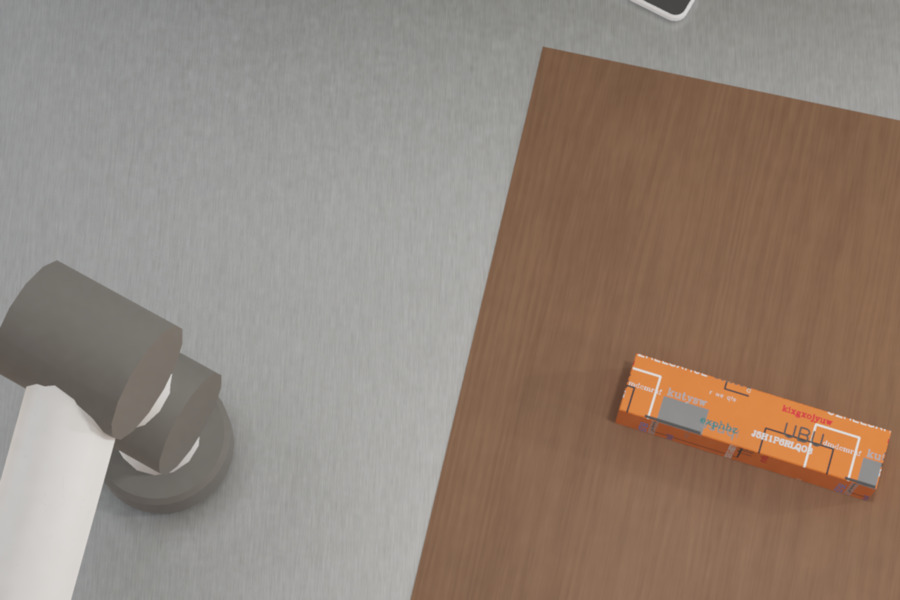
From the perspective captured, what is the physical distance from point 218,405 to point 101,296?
283 mm

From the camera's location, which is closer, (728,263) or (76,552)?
(76,552)

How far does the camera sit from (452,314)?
1536 millimetres

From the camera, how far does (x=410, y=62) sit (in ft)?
5.275

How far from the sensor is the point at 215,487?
1483 millimetres

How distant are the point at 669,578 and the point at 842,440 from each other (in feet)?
0.541

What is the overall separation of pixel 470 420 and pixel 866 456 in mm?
298

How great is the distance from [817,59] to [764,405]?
1.034 ft

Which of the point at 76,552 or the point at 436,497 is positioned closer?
the point at 76,552

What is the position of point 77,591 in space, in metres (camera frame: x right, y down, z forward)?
(-0.277, 0.217, 1.464)

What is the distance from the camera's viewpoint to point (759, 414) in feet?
4.819

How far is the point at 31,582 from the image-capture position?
119.6 cm

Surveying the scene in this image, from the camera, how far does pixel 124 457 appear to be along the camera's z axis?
1.451 metres

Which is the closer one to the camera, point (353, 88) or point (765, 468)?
point (765, 468)

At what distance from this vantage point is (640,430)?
4.927ft

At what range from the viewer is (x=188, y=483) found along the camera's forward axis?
1456mm

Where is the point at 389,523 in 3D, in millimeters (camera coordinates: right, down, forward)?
(-46, 168, 1481)
